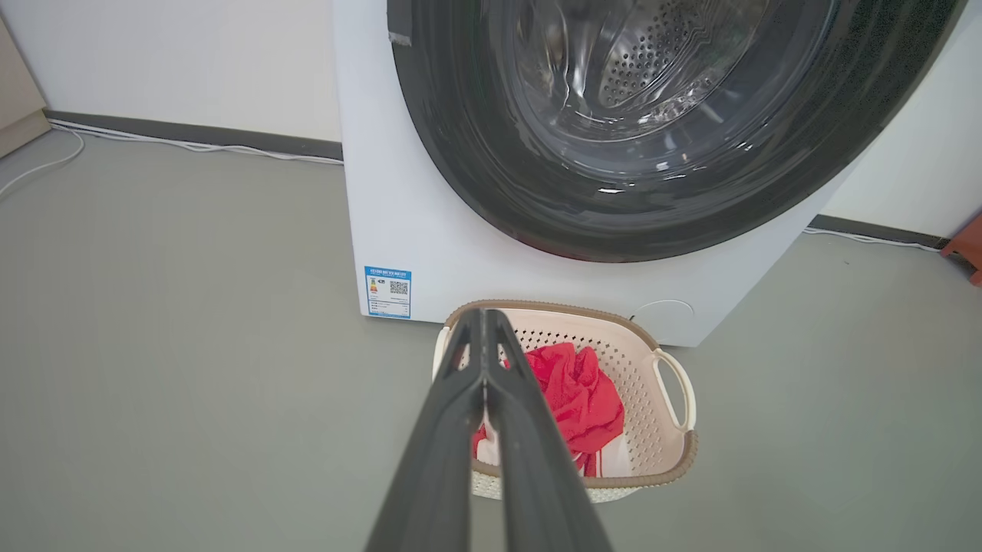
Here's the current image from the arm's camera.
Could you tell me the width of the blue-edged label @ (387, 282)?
About 68 millimetres.
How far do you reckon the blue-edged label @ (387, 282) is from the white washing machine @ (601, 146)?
About 356 millimetres.
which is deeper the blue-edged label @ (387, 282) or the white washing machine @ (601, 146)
The blue-edged label.
